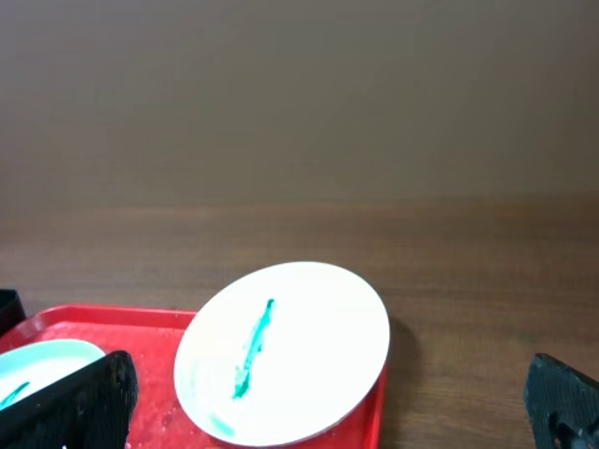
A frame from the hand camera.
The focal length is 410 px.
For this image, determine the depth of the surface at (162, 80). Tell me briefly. Depth: 62.5 centimetres.
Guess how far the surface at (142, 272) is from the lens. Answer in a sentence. That's 54.8 centimetres.
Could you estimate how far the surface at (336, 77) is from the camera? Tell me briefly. Estimated at 55.6 centimetres.
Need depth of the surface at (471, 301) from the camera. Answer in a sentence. The surface at (471, 301) sits about 39.0 centimetres away.
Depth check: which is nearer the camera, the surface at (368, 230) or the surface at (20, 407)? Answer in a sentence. The surface at (20, 407) is the nearer one.
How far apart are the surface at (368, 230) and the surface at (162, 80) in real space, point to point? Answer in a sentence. My estimate is 38.3 centimetres.
